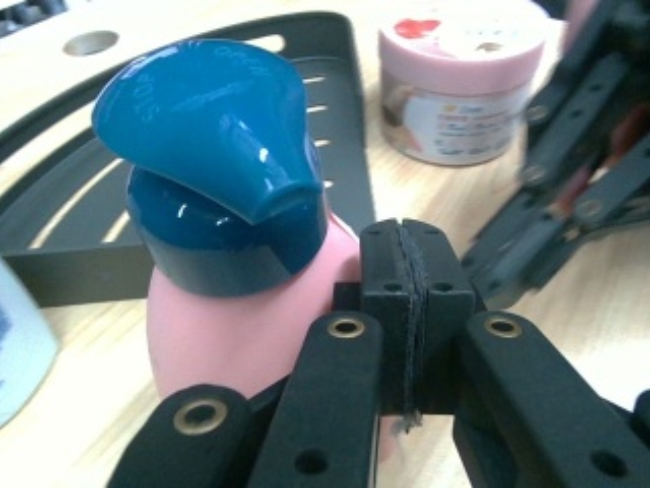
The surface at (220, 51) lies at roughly 0.079m from the camera.
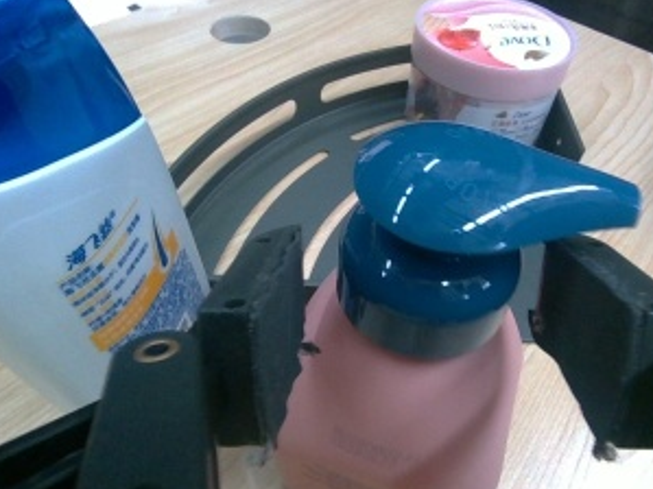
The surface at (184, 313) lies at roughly 0.143m from the camera.
